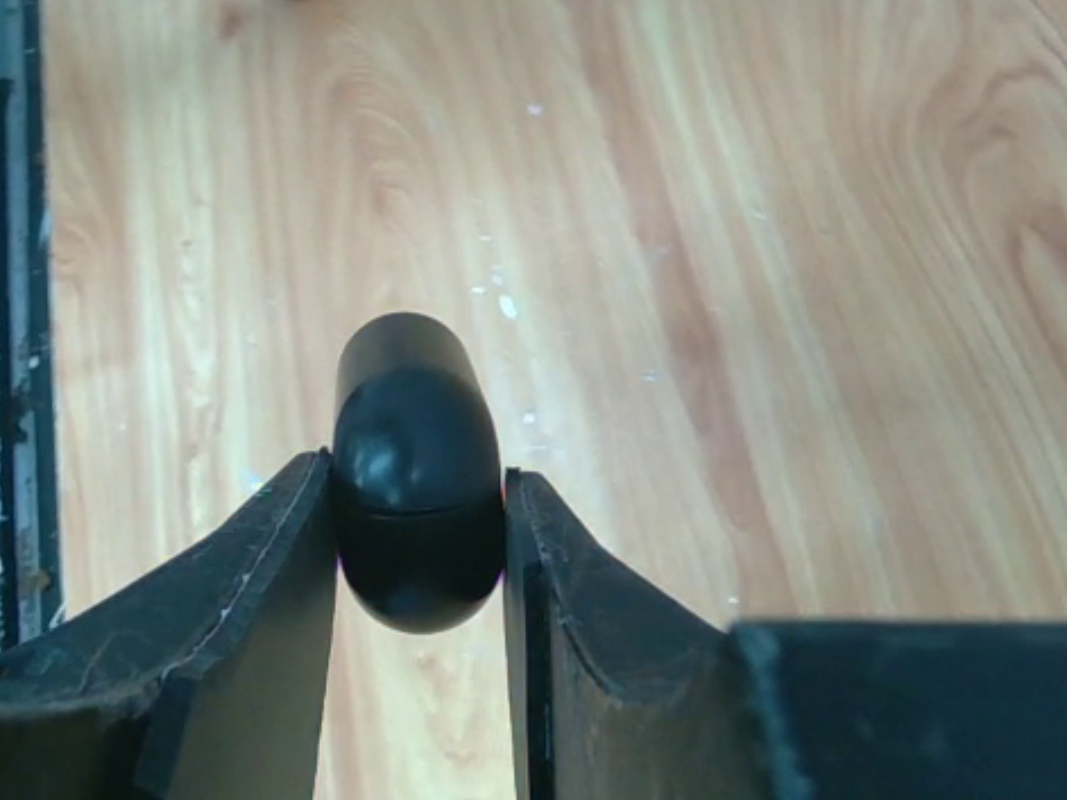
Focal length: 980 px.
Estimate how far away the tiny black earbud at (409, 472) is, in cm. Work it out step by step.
Real size ~ 2.3 cm
Edge pixels: (333, 476), (500, 468)
Size in pixels = sqrt((500 - 333)**2 + (476 - 468)**2) = 167 px
Distance from the camera = focal length * real size / size in pixels = 980 * 2.3 / 167 = 13.5 cm
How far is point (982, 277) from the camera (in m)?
0.25
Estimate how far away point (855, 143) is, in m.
0.28
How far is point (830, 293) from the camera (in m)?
0.27
